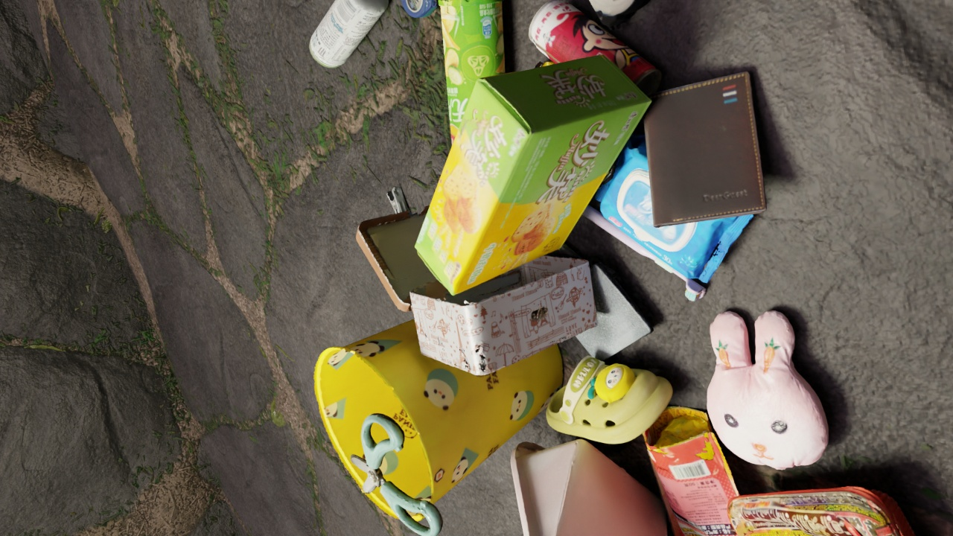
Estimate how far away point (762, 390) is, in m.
0.64
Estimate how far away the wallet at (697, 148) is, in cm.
60.4
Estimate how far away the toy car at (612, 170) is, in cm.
70.3
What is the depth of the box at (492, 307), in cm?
79.9
